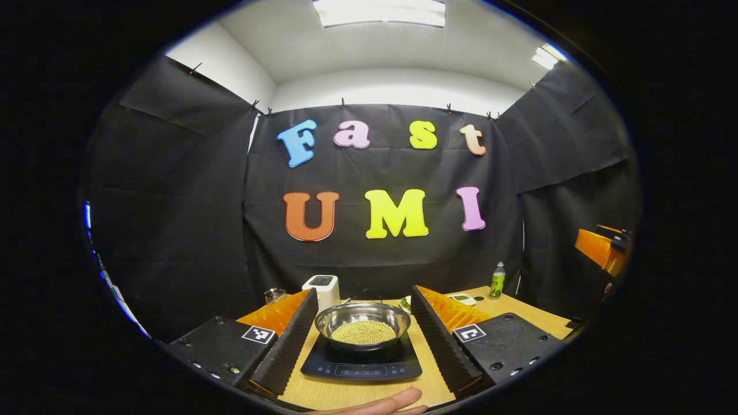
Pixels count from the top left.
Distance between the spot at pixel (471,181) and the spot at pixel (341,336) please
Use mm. Around 1116mm.
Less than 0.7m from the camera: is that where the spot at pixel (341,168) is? Nope
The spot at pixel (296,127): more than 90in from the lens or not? Nope
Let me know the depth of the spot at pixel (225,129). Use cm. It's roughly 77.5cm from the lens.
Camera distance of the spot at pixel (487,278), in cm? Estimated at 83.6cm.
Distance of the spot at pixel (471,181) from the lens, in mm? I'd estimate 1004mm.
